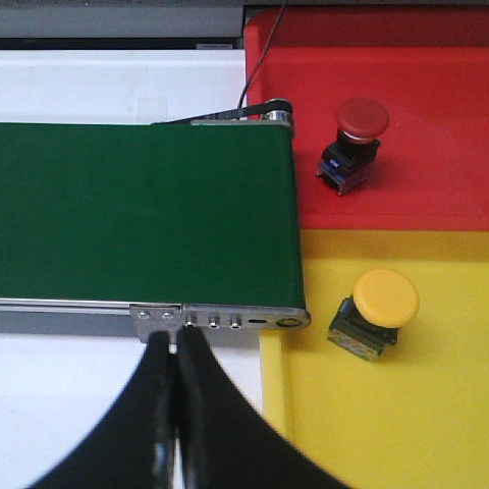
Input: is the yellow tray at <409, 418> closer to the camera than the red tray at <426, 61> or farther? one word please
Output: closer
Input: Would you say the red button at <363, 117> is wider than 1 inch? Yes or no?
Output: yes
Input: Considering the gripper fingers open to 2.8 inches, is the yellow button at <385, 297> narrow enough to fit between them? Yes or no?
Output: yes
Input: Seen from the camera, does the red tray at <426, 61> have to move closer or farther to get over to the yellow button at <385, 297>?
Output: closer
